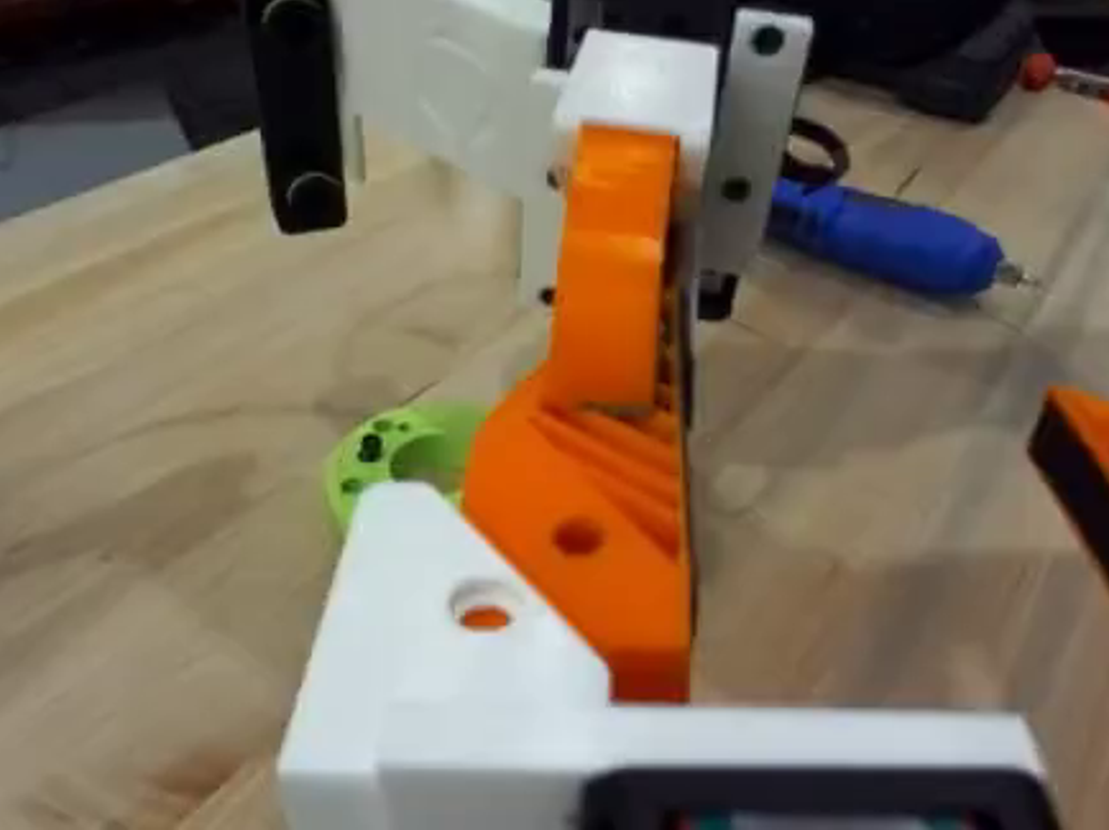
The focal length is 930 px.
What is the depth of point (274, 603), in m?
0.354
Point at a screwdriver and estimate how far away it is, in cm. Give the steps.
Pixel: (905, 243)
Endpoints: (894, 281), (912, 206)
Size in pixels = sqrt((912 - 894)**2 + (281 - 206)**2) = 77 px
True size ~ 4.4 cm
Distance = focal length * true size / size in pixels = 930 * 4.4 / 77 = 53.1 cm
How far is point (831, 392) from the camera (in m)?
0.473
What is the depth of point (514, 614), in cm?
10.9
